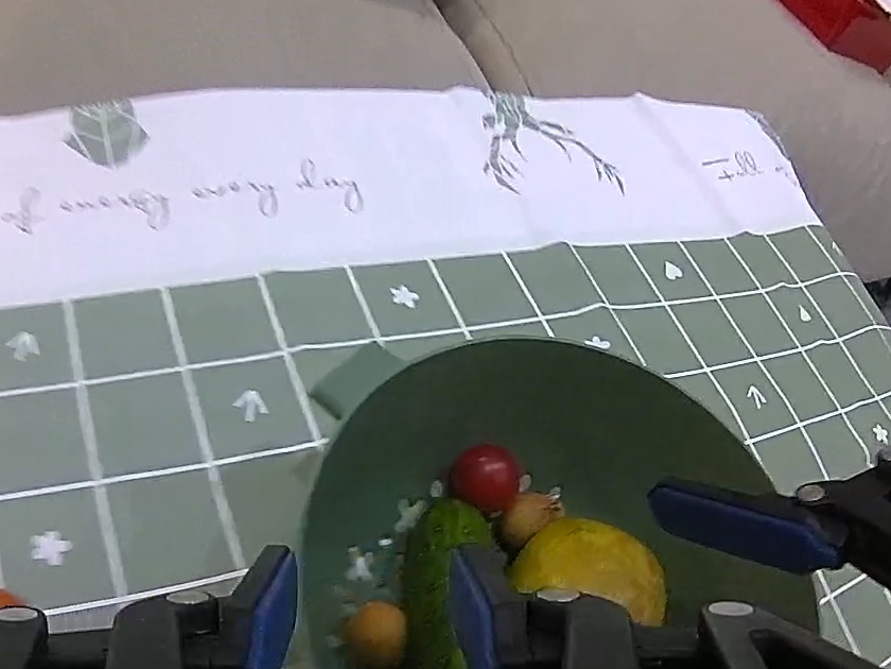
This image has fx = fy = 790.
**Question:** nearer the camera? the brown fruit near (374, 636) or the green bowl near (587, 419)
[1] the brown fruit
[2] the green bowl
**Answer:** [1] the brown fruit

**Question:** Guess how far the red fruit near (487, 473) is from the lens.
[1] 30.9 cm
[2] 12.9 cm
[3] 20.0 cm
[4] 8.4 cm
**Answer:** [1] 30.9 cm

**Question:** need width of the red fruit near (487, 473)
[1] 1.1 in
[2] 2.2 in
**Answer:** [1] 1.1 in

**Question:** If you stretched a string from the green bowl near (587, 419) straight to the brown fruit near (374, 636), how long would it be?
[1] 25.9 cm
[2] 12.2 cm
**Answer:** [2] 12.2 cm

